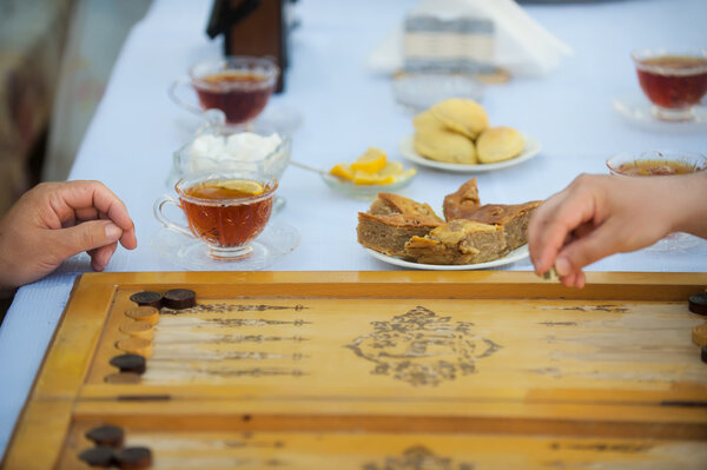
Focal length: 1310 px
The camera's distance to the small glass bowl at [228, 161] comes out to 142 cm.
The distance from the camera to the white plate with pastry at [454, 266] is 125 cm.
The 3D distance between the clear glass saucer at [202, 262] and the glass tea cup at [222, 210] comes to 6 cm.
